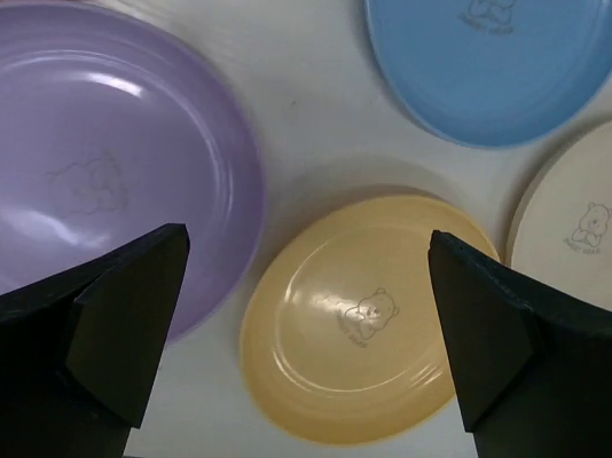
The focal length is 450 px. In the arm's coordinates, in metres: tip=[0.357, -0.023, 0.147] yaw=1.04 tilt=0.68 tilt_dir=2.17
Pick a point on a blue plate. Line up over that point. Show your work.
Blue plate: pixel (502, 10)
Where the gripper would land: (248, 164)
Gap right in the picture ≈ 0.171 m
Gap up in the picture ≈ 0.089 m
Picture right, in the arm's axes = (cos(yaw), sin(yaw)) = (cos(1.04), sin(1.04)) = (0.506, 0.862)
Picture up, in the arm's axes = (-sin(yaw), cos(yaw)) = (-0.862, 0.506)
Move = gap right × picture right + gap up × picture up = 0.171 × (0.506, 0.862) + 0.089 × (-0.862, 0.506) = (0.010, 0.192) m
Target = tip + move = (0.357, -0.023) + (0.010, 0.192) = (0.367, 0.169) m
Distance to move = √(0.010² + 0.192²) = 0.192 m
Lined up to begin with (within 0.02 m)? 0.192 ≥ 0.02, so no
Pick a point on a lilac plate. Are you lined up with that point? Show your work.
Lilac plate: pixel (100, 134)
Where the gripper would land: (248, 164)
Gap right in the picture ≈ -0.076 m
Gap up in the picture ≈ 0.018 m
Picture right, in the arm's axes = (cos(yaw), sin(yaw)) = (cos(1.04), sin(1.04)) = (0.506, 0.862)
Picture up, in the arm's axes = (-sin(yaw), cos(yaw)) = (-0.862, 0.506)
Move = gap right × picture right + gap up × picture up = -0.076 × (0.506, 0.862) + 0.018 × (-0.862, 0.506) = (-0.054, -0.056) m
Target = tip + move = (0.357, -0.023) + (-0.054, -0.056) = (0.303, -0.079) m
Distance to move = √((-0.054)² + (-0.056)²) = 0.078 m
Lined up (within 0.02 m)? 0.078 ≥ 0.02, so no
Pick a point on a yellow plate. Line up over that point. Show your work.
Yellow plate: pixel (344, 361)
Where the gripper would land: (248, 164)
Gap right in the picture ≈ 0.069 m
Gap up in the picture ≈ -0.161 m
Picture right, in the arm's axes = (cos(yaw), sin(yaw)) = (cos(1.04), sin(1.04)) = (0.506, 0.862)
Picture up, in the arm's axes = (-sin(yaw), cos(yaw)) = (-0.862, 0.506)
Move = gap right × picture right + gap up × picture up = 0.069 × (0.506, 0.862) + (-0.161) × (-0.862, 0.506) = (0.174, -0.022) m
Target = tip + move = (0.357, -0.023) + (0.174, -0.022) = (0.531, -0.045) m
Distance to move = √(0.174² + (-0.022)²) = 0.175 m
Lined up to begin with (within 0.02 m)? 0.175 ≥ 0.02, so no
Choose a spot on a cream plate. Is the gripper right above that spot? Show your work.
Cream plate: pixel (599, 231)
Where the gripper would land: (248, 164)
Gap right in the picture ≈ 0.300 m
Gap up in the picture ≈ -0.082 m
Picture right, in the arm's axes = (cos(yaw), sin(yaw)) = (cos(1.04), sin(1.04)) = (0.506, 0.862)
Picture up, in the arm's axes = (-sin(yaw), cos(yaw)) = (-0.862, 0.506)
Move = gap right × picture right + gap up × picture up = 0.300 × (0.506, 0.862) + (-0.082) × (-0.862, 0.506) = (0.222, 0.217) m
Target = tip + move = (0.357, -0.023) + (0.222, 0.217) = (0.579, 0.194) m
Distance to move = √(0.222² + 0.217²) = 0.310 m
Lined up (within 0.02 m)? 0.310 ≥ 0.02, so no
